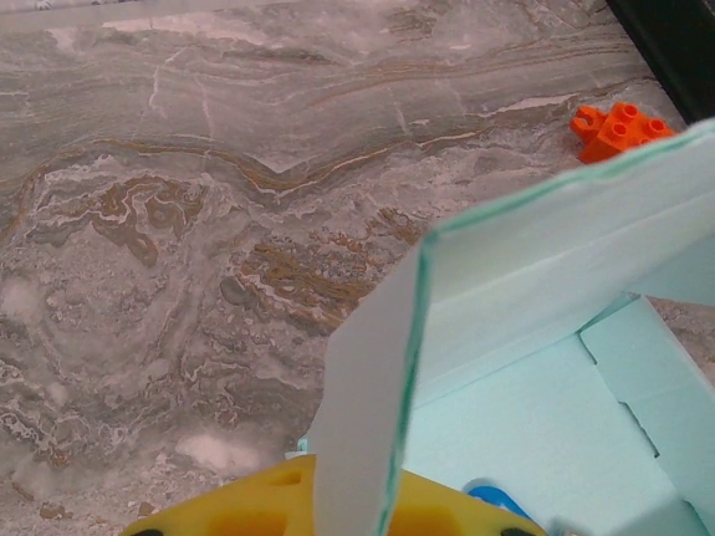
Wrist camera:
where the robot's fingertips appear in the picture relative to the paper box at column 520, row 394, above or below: Below.
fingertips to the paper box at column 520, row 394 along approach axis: 10.9 cm.
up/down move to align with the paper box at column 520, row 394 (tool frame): Down 6.0 cm.
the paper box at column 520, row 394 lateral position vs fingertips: Right 8.5 cm.
